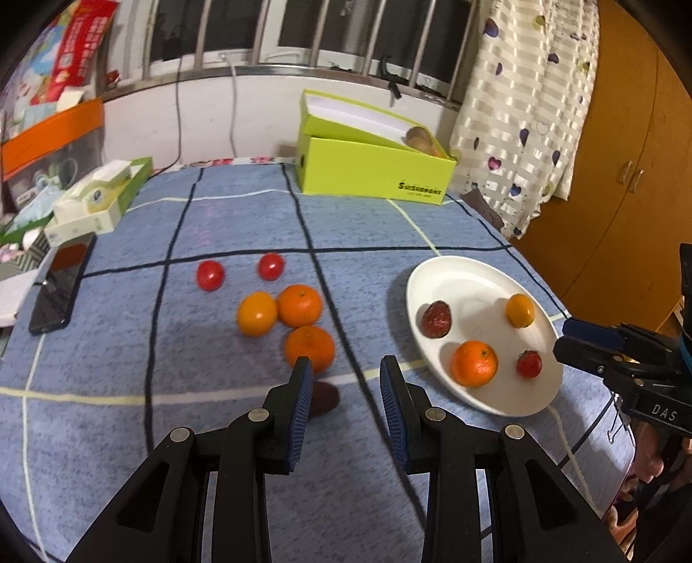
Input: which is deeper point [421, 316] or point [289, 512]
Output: point [421, 316]
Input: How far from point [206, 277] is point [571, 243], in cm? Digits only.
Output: 113.5
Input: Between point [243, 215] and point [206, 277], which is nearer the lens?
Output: point [206, 277]
